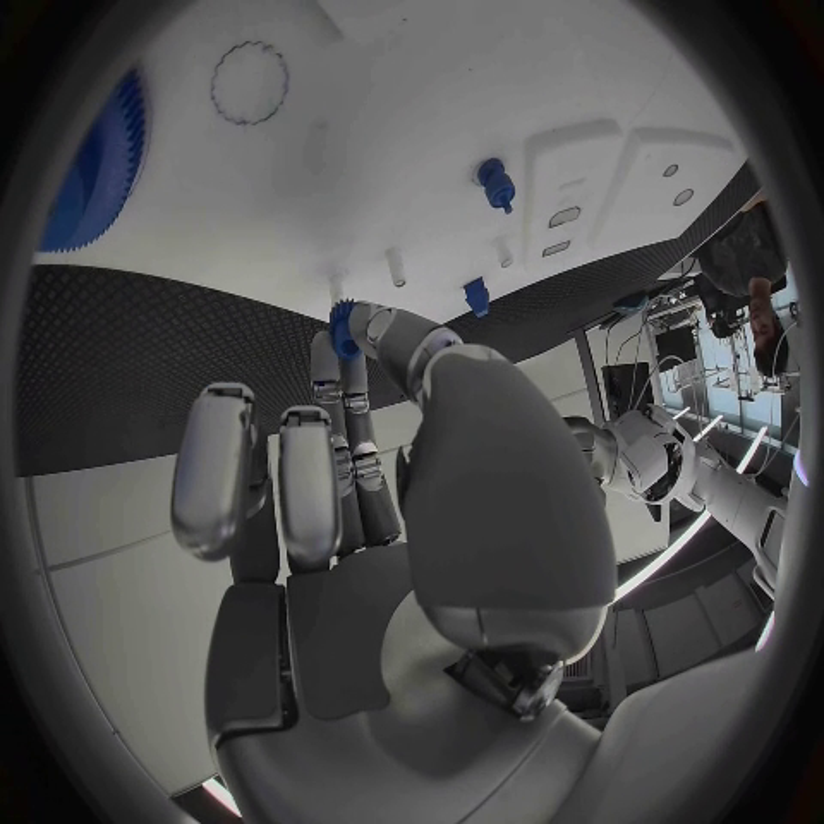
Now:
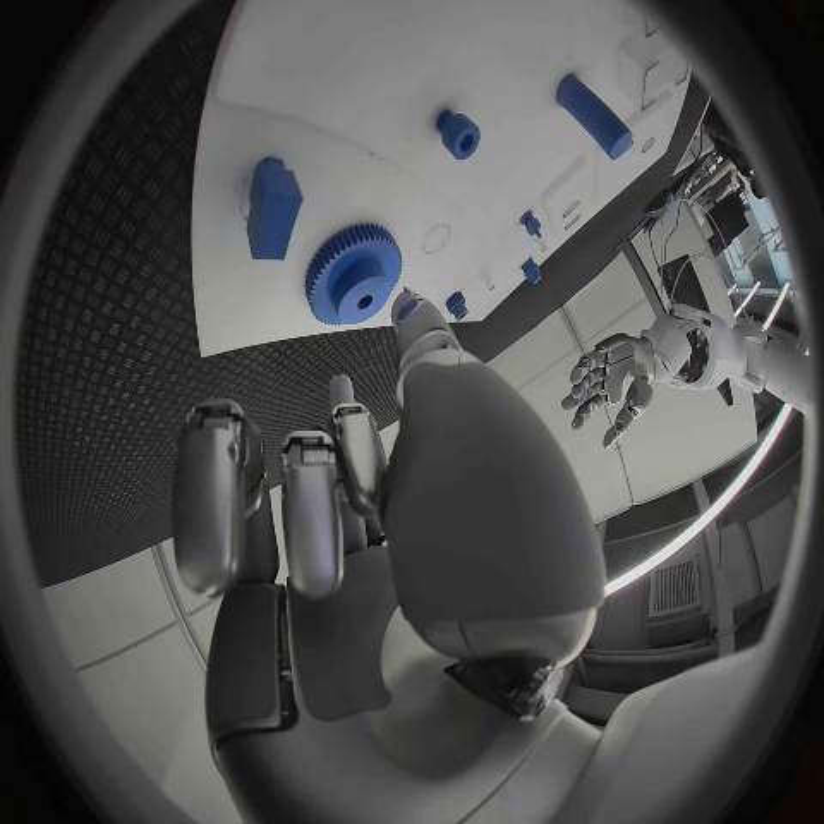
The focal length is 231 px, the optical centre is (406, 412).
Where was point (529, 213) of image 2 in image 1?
[498, 165]
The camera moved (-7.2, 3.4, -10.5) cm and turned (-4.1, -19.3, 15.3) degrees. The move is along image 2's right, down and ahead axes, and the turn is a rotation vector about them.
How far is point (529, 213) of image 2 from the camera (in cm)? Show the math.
Match in image 1: (498, 165)
Lens distortion: too large to triangulate
Depth ~ 16.6 cm
